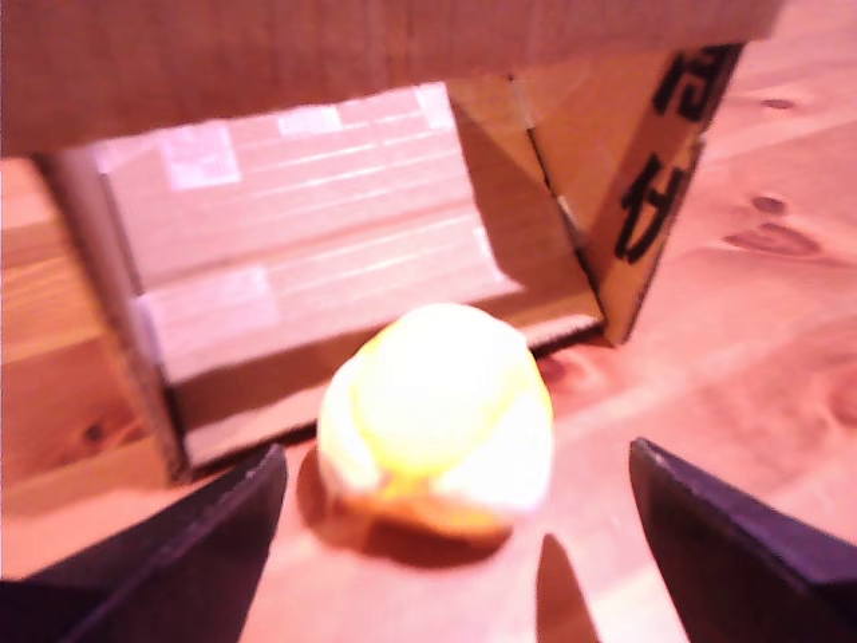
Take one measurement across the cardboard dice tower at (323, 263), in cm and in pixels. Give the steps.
Actual size ≈ 14.4 cm
Endpoints: (112, 313), (690, 178)
Size in the image = √((690 − 112)² + (313 − 178)²) = 594 px
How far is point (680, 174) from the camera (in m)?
0.161
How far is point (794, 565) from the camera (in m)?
0.077
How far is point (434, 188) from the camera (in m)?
0.199
